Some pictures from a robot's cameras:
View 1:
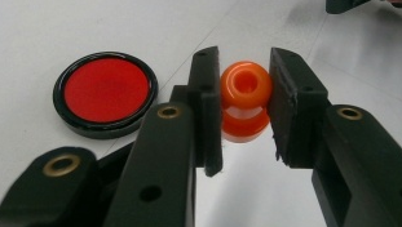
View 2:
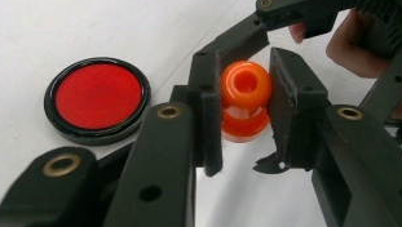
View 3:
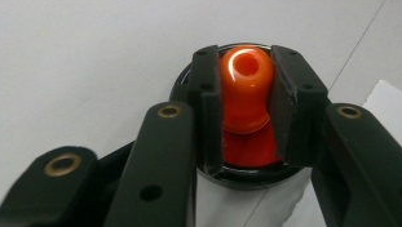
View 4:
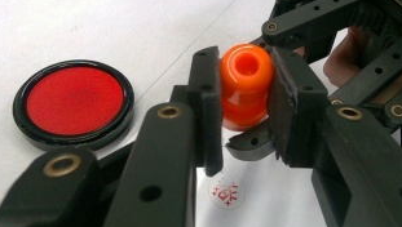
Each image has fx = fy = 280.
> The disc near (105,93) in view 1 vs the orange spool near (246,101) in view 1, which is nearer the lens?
The orange spool sits closer.
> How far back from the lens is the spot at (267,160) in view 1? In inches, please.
Roughly 7.8 inches.
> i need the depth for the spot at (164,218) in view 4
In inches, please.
Close to 1.9 inches.
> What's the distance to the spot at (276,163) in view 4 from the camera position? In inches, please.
The depth is 7.6 inches.
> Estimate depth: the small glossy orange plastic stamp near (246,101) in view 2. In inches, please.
Around 4.2 inches.
